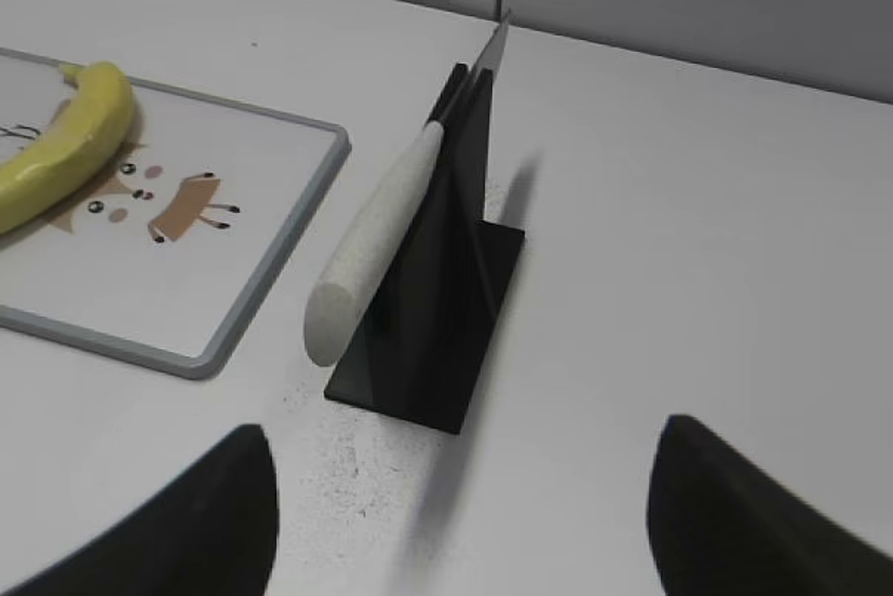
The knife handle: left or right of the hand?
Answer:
left
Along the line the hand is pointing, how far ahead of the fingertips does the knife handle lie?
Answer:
14.4 cm
